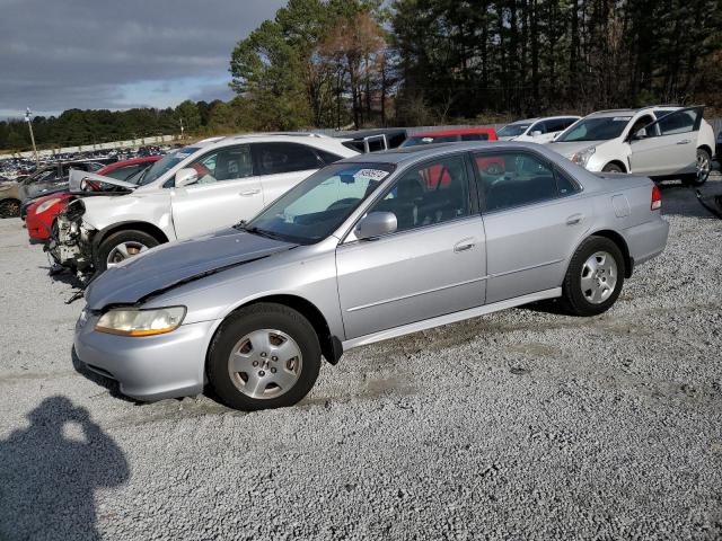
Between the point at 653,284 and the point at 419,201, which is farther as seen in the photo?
the point at 653,284

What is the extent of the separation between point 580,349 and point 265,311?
2.41 metres

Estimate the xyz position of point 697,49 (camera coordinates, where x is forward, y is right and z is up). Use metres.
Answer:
(32.78, 20.05, 13.20)

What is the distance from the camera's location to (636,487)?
261 centimetres

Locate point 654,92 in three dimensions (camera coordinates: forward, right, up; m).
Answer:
(34.53, 18.43, 11.14)

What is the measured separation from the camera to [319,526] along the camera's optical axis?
2.51m

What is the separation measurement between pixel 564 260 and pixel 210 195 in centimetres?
439

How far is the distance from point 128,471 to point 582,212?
12.4ft

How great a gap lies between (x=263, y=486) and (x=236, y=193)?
4755mm

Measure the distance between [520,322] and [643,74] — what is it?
36.7 metres

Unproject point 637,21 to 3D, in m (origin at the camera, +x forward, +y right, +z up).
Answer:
(34.34, 17.27, 15.52)

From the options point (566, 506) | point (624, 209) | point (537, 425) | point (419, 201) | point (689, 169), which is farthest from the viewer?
point (689, 169)

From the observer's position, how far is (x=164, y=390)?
3332 mm

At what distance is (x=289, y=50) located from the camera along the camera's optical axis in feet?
198

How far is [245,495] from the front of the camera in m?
2.77

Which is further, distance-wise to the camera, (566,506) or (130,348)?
(130,348)

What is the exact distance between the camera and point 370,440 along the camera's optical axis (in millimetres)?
3189

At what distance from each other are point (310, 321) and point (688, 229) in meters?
6.50

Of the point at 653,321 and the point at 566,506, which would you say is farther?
the point at 653,321

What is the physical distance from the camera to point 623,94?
3312cm

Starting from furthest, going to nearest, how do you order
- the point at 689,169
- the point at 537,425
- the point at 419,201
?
1. the point at 689,169
2. the point at 419,201
3. the point at 537,425

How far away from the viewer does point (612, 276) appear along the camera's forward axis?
473 centimetres

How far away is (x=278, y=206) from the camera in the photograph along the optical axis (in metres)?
4.68
